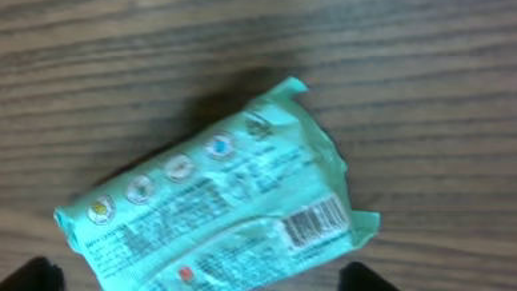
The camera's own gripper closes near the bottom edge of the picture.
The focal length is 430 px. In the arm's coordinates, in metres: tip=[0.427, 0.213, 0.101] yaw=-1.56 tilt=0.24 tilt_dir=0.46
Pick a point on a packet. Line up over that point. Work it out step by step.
Packet: pixel (227, 216)
Going straight down, the gripper lands at: (231, 166)
Offset right in the picture: about -0.001 m
Offset up in the picture: about -0.022 m
Picture right, in the arm's axes = (cos(yaw), sin(yaw)) = (cos(-1.56), sin(-1.56)) = (0.011, -1.000)
Picture up, in the arm's axes = (-sin(yaw), cos(yaw)) = (1.000, 0.011)
Move = offset right * picture right + offset up * picture up = -0.001 * (0.011, -1.000) + (-0.022) * (1.000, 0.011) = (-0.022, 0.001) m
Goal = tip + move = (0.427, 0.213) + (-0.022, 0.001) = (0.405, 0.214) m
Distance to move = sqrt((-0.022)^2 + 0.001^2) = 0.022 m
Lined up to begin with (within 0.02 m)? 0.022 >= 0.02, so no
